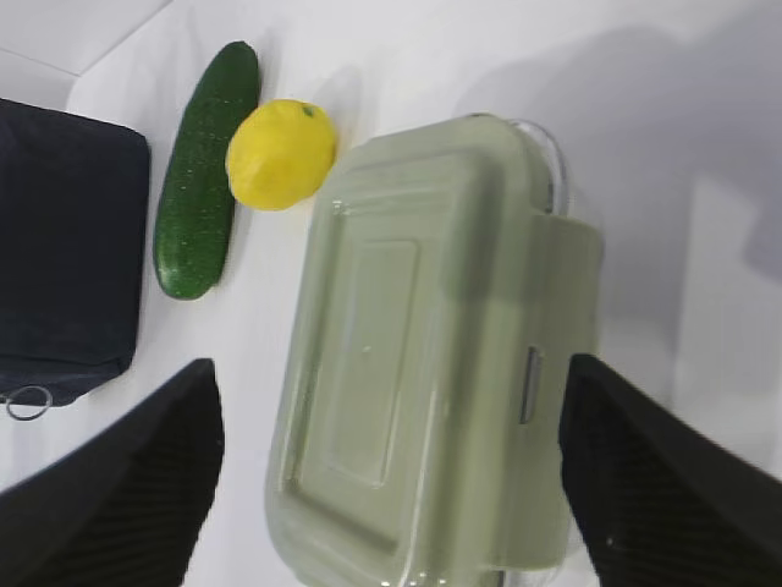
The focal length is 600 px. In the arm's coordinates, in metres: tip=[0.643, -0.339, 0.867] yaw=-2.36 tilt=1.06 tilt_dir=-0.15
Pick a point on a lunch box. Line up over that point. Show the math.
Lunch box: pixel (428, 307)
Spot straight below the gripper: (476, 409)
Gap right in the picture ≈ -0.012 m
Gap up in the picture ≈ 0.026 m
Picture right, in the arm's axes = (cos(yaw), sin(yaw)) = (cos(-2.36), sin(-2.36)) = (-0.710, -0.704)
Picture up, in the arm's axes = (-sin(yaw), cos(yaw)) = (0.704, -0.710)
Move = gap right × picture right + gap up × picture up = -0.012 × (-0.710, -0.704) + 0.026 × (0.704, -0.710) = (0.027, -0.010) m
New position = tip + move = (0.643, -0.339) + (0.027, -0.010) = (0.670, -0.349) m
Distance to move = √(0.027² + (-0.010)²) = 0.029 m
Lined up already (within 0.02 m)? 0.029 ≥ 0.02, so no
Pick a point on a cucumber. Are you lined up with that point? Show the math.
Cucumber: pixel (205, 188)
Spot straight below the gripper: (476, 409)
Gap right in the picture ≈ -0.227 m
Gap up in the picture ≈ 0.159 m
Picture right, in the arm's axes = (cos(yaw), sin(yaw)) = (cos(-2.36), sin(-2.36)) = (-0.710, -0.704)
Picture up, in the arm's axes = (-sin(yaw), cos(yaw)) = (0.704, -0.710)
Move = gap right × picture right + gap up × picture up = -0.227 × (-0.710, -0.704) + 0.159 × (0.704, -0.710) = (0.273, 0.047) m
New position = tip + move = (0.643, -0.339) + (0.273, 0.047) = (0.916, -0.292) m
Distance to move = √(0.273² + 0.047²) = 0.277 m
Lined up (within 0.02 m)? 0.277 ≥ 0.02, so no
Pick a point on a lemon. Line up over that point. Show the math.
Lemon: pixel (282, 152)
Spot straight below the gripper: (476, 409)
Gap right in the picture ≈ -0.127 m
Gap up in the picture ≈ 0.136 m
Picture right, in the arm's axes = (cos(yaw), sin(yaw)) = (cos(-2.36), sin(-2.36)) = (-0.710, -0.704)
Picture up, in the arm's axes = (-sin(yaw), cos(yaw)) = (0.704, -0.710)
Move = gap right × picture right + gap up × picture up = -0.127 × (-0.710, -0.704) + 0.136 × (0.704, -0.710) = (0.186, -0.007) m
New position = tip + move = (0.643, -0.339) + (0.186, -0.007) = (0.829, -0.346) m
Distance to move = √(0.186² + (-0.007)²) = 0.186 m
Lined up already (within 0.02 m)? 0.186 ≥ 0.02, so no
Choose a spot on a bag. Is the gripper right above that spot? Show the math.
Bag: pixel (61, 257)
Spot straight below the gripper: (476, 409)
Gap right in the picture ≈ -0.380 m
Gap up in the picture ≈ 0.148 m
Picture right, in the arm's axes = (cos(yaw), sin(yaw)) = (cos(-2.36), sin(-2.36)) = (-0.710, -0.704)
Picture up, in the arm's axes = (-sin(yaw), cos(yaw)) = (0.704, -0.710)
Move = gap right × picture right + gap up × picture up = -0.380 × (-0.710, -0.704) + 0.148 × (0.704, -0.710) = (0.374, 0.162) m
New position = tip + move = (0.643, -0.339) + (0.374, 0.162) = (1.017, -0.177) m
Distance to move = √(0.374² + 0.162²) = 0.408 m
Lined up (within 0.02 m)? 0.408 ≥ 0.02, so no
